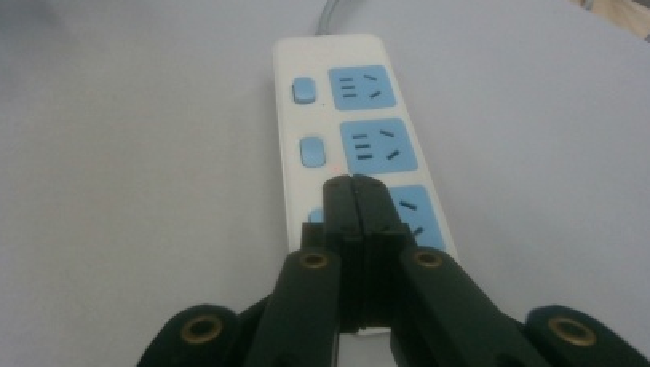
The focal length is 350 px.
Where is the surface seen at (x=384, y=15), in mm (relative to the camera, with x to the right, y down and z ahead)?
(49, -139, 284)

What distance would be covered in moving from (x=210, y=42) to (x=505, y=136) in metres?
0.219

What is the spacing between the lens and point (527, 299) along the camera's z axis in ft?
0.555

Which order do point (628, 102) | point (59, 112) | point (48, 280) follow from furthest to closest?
1. point (628, 102)
2. point (59, 112)
3. point (48, 280)

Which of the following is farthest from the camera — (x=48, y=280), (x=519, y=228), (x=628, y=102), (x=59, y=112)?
(x=628, y=102)

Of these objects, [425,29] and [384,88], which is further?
[425,29]

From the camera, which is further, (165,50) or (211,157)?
(165,50)

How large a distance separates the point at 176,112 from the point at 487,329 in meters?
0.218

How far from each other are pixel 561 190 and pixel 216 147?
20.5 cm

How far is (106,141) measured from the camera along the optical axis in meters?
0.208

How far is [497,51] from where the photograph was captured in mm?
266

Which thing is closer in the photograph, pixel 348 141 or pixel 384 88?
pixel 348 141

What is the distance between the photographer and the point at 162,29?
0.263 m

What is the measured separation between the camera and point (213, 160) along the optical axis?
204mm

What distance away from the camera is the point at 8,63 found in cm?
23.9

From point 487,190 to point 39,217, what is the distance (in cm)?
24.6

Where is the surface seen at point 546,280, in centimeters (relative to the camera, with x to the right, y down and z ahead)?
(11.1, 4.8, 17.4)

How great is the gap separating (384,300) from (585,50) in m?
0.299

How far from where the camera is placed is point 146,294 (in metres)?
0.163

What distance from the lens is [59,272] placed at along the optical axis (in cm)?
16.6

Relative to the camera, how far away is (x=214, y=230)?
0.181m

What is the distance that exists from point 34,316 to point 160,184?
82 millimetres

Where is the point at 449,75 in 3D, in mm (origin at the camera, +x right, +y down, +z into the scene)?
(90, -78, 250)
